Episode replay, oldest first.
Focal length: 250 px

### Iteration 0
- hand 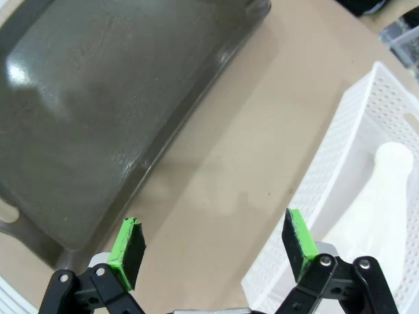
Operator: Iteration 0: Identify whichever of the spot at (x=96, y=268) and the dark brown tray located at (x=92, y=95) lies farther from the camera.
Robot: the dark brown tray located at (x=92, y=95)

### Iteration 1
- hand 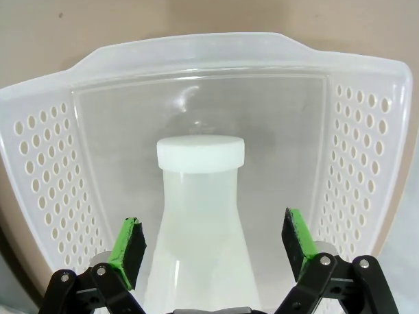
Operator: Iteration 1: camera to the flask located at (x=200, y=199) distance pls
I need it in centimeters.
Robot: roughly 13.1 cm
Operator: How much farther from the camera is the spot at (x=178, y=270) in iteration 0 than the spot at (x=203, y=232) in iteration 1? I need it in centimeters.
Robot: 10.5 cm

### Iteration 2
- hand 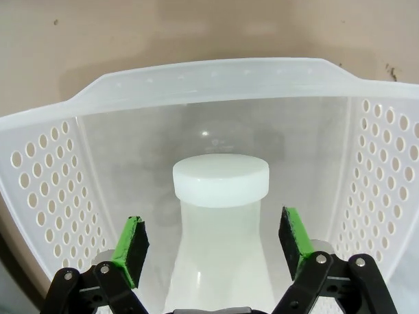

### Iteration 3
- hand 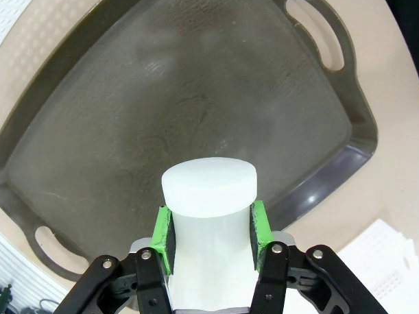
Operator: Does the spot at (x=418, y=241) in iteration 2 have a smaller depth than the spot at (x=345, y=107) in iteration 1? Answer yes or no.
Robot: no
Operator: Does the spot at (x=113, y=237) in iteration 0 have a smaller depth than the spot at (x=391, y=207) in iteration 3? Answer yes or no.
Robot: yes
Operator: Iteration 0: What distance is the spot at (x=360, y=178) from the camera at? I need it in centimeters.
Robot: roughly 27.9 cm
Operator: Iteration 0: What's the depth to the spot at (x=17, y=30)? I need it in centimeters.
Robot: roughly 22.2 cm
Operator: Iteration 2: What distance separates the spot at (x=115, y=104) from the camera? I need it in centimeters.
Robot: roughly 7.5 cm
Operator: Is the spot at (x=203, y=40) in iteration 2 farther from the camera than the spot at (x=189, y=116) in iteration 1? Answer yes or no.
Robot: no
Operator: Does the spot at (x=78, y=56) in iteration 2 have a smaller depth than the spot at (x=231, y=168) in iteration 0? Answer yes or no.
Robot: yes
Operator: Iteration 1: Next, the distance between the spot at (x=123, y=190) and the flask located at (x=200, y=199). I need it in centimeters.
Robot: roughly 9.0 cm
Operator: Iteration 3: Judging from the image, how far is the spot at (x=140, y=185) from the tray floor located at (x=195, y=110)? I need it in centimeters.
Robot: roughly 9.5 cm
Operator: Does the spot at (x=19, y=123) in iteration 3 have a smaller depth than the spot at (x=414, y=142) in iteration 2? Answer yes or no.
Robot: no
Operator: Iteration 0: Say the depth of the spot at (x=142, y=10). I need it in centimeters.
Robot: roughly 25.5 cm
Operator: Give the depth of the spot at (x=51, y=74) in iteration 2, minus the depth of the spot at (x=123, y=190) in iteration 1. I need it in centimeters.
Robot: -5.6 cm
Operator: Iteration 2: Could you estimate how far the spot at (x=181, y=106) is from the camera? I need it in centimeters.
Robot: roughly 15.0 cm
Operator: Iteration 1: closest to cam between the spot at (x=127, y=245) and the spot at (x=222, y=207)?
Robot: the spot at (x=127, y=245)
